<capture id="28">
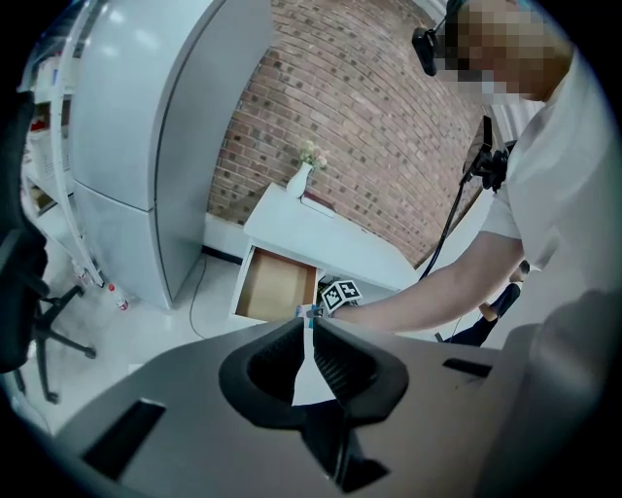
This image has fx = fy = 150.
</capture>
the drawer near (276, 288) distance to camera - 626 mm.
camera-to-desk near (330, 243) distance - 662 mm.
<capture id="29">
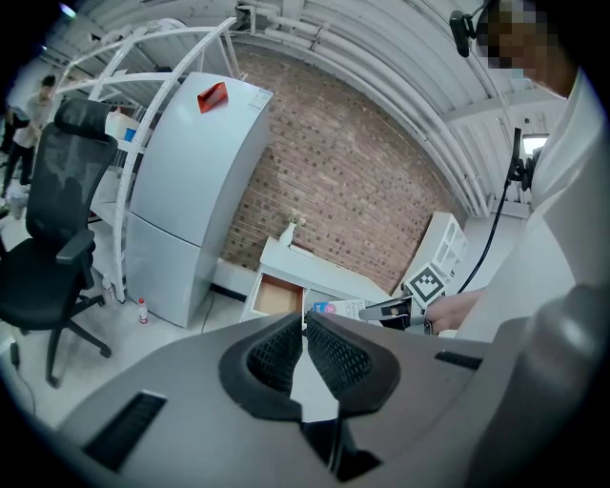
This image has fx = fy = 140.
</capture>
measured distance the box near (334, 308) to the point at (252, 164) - 1085 mm.
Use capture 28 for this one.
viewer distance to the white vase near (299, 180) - 817 mm.
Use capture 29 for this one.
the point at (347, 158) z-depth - 1324 mm.
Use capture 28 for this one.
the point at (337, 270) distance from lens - 575 mm.
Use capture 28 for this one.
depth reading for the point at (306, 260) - 535 mm.
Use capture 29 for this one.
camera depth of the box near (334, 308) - 337 mm.
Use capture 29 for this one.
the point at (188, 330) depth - 793 mm.
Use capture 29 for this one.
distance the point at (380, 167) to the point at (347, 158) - 429 mm.
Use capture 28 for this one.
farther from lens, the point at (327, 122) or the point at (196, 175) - The point at (327, 122).
